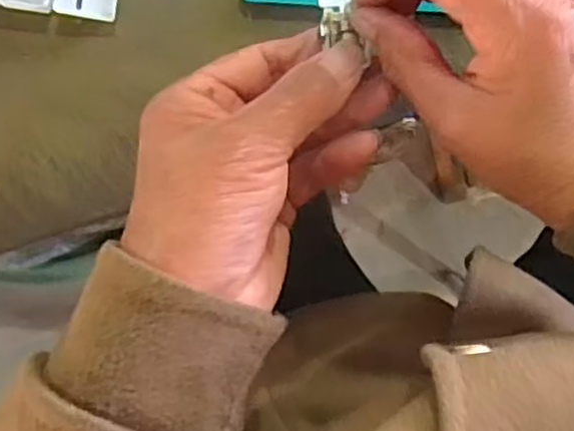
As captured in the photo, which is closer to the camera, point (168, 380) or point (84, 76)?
point (168, 380)

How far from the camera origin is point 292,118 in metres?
0.257

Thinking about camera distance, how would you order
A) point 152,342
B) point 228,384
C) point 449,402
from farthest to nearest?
point 228,384 > point 152,342 > point 449,402

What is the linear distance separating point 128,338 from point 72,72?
155mm

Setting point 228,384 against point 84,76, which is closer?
point 228,384

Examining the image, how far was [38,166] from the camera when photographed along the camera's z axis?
1.119ft

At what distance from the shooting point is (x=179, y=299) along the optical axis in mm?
235

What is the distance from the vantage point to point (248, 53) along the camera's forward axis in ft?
0.931

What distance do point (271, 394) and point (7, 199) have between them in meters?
0.162

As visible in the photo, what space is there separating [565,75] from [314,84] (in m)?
0.089

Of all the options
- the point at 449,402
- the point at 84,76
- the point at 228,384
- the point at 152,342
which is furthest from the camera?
the point at 84,76

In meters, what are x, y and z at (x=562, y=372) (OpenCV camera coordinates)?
(0.089, 0.051, 0.224)

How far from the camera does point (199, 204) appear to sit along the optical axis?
0.245 meters

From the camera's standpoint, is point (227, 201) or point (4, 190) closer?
point (227, 201)

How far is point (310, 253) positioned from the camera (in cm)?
59.2

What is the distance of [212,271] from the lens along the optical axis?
24.2 cm

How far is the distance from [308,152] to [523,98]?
0.090m

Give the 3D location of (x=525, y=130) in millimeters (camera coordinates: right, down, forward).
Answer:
(83, -29, 240)

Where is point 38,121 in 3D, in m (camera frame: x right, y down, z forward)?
(-0.112, -0.043, 0.340)

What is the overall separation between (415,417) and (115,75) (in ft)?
0.699

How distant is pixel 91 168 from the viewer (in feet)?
1.117

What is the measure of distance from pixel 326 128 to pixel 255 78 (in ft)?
0.111

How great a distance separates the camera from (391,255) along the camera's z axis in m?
1.011
